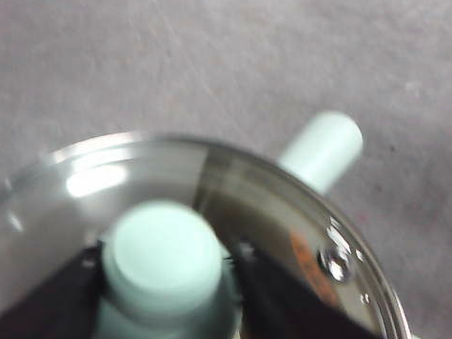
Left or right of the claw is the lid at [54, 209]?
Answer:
For the lid at [54, 209], it's left.
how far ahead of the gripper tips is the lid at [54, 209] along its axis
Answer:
5.2cm forward.
